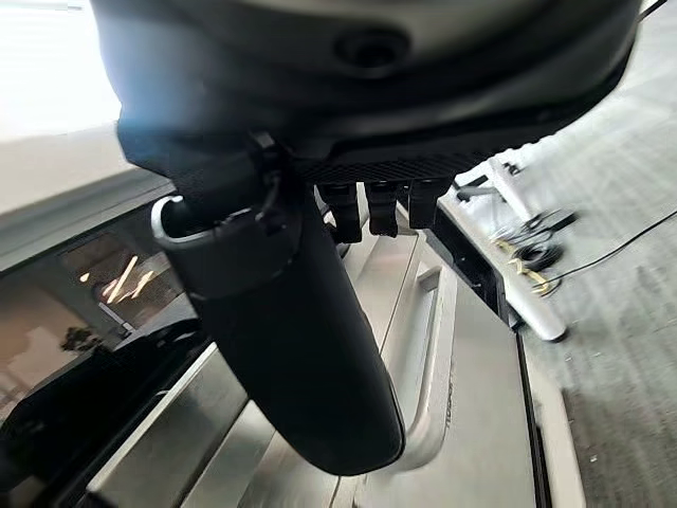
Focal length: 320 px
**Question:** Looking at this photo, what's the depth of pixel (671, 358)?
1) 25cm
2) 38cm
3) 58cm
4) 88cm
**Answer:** 3

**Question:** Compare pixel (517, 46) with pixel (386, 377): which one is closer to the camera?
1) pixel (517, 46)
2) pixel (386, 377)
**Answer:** 1

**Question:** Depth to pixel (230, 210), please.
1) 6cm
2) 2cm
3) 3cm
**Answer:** 1

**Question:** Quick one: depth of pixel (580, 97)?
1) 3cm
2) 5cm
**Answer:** 2

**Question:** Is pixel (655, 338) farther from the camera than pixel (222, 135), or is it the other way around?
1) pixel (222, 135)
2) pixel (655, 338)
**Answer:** 2

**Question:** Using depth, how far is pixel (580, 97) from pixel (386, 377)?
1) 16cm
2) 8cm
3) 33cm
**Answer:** 2

